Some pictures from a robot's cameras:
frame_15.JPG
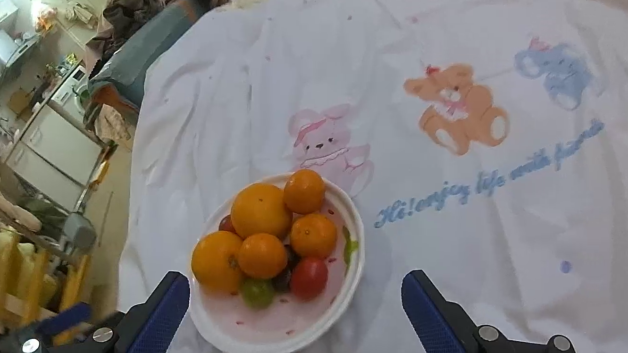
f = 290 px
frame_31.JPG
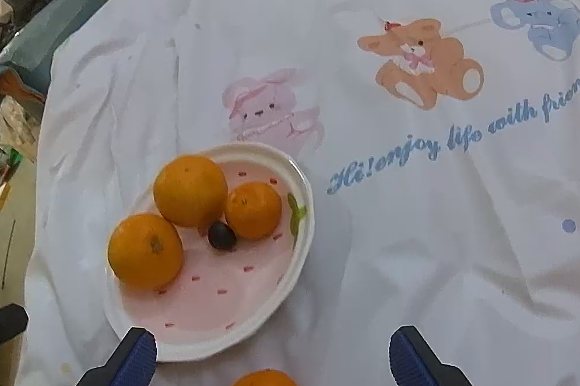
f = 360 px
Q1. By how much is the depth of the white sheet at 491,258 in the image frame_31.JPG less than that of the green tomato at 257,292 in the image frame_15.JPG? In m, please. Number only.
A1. 0.063

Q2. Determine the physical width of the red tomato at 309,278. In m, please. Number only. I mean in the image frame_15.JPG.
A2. 0.032

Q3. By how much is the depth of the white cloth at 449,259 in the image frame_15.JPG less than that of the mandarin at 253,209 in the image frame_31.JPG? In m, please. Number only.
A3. 0.059

